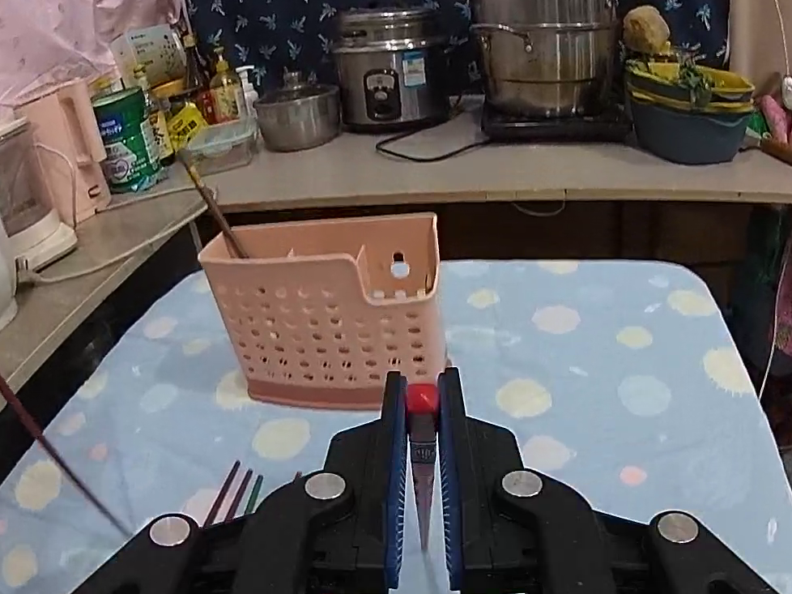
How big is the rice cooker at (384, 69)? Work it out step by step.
Actual span ≈ 21.9 cm
Opposite edges: (337, 70), (442, 68)
Span in pixels = sqrt((442 - 337)^2 + (70 - 68)^2) = 105 px
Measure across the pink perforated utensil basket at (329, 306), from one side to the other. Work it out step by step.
Actual span ≈ 16.0 cm
Opposite edges: (316, 220), (329, 408)
Span in pixels = sqrt((329 - 316)^2 + (408 - 220)^2) = 188 px
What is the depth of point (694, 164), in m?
0.764
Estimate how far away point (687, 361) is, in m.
0.409
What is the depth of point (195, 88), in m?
1.105
